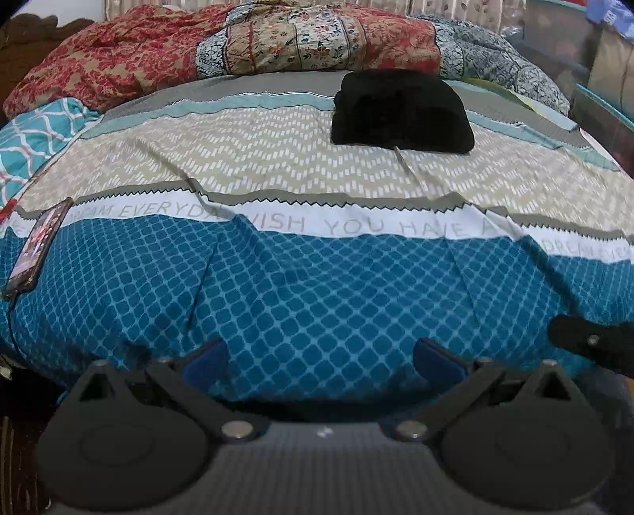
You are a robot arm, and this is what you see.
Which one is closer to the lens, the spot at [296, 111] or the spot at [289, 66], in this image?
spot at [296, 111]

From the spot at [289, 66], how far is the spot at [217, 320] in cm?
68.2

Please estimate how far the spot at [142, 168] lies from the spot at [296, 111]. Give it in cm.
25.9

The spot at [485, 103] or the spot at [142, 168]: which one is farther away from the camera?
spot at [485, 103]

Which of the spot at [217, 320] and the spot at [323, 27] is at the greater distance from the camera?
spot at [323, 27]

